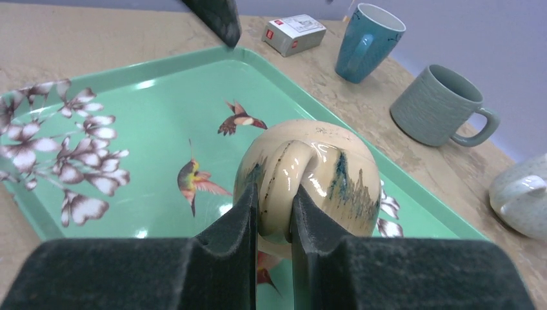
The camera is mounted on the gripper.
(1) Say which is more distant from the camera: pixel (433, 201) or pixel (489, 95).
Solution: pixel (489, 95)
(2) Please identify which of pixel (277, 190) and pixel (329, 88) is nearest the camera.
Solution: pixel (277, 190)
(3) Can you tell me which is farther away, pixel (258, 270) or pixel (433, 19)?
Solution: pixel (433, 19)
